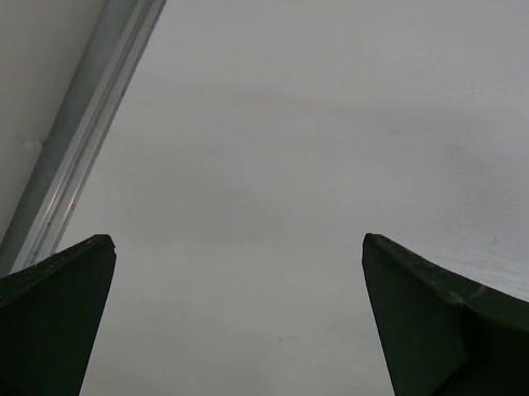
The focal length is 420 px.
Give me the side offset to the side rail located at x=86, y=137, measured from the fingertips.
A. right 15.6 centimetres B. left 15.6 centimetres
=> B
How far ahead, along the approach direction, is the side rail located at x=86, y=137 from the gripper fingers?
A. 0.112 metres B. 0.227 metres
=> B
